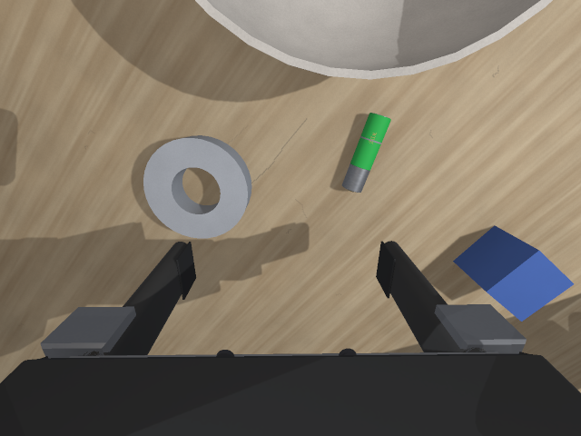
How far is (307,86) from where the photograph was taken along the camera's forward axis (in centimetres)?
17.2

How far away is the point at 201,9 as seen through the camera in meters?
0.16

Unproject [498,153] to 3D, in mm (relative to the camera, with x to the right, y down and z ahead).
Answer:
(144, -45, 187)

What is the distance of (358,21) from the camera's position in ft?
0.49

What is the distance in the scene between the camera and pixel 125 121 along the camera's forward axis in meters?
0.18

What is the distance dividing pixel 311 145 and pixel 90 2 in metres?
0.15

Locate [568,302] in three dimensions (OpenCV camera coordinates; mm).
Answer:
(238, 73, 232)

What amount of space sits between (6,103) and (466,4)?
27.3cm

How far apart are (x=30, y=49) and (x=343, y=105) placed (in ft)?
0.64

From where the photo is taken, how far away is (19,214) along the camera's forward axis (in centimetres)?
20.5

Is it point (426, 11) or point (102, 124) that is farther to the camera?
point (102, 124)

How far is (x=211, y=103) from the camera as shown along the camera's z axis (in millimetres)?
176

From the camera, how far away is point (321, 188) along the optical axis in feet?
0.65

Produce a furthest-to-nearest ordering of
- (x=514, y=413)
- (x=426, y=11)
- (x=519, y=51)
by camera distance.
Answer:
(x=519, y=51) → (x=426, y=11) → (x=514, y=413)

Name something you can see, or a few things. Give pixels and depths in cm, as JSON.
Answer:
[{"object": "battery", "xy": [366, 152], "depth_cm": 17.3}, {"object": "block", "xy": [513, 272], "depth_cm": 17.5}]

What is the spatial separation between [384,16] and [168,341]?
29.5 centimetres

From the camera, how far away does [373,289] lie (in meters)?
0.23

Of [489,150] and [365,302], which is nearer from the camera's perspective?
[489,150]
